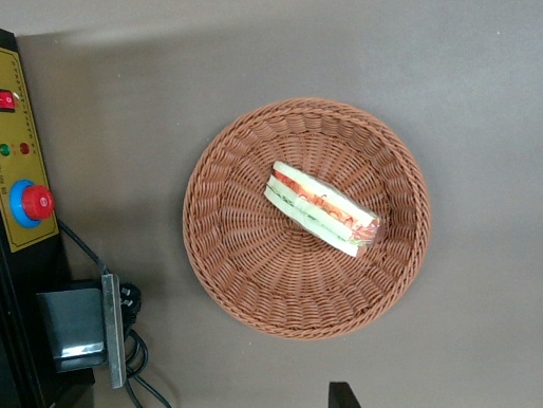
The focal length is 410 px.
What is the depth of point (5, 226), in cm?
45.2
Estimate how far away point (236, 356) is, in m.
0.593
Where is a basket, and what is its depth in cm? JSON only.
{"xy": [235, 241], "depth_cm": 53.7}
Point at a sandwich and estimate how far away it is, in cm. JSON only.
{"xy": [320, 206], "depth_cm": 43.8}
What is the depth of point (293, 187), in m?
0.466
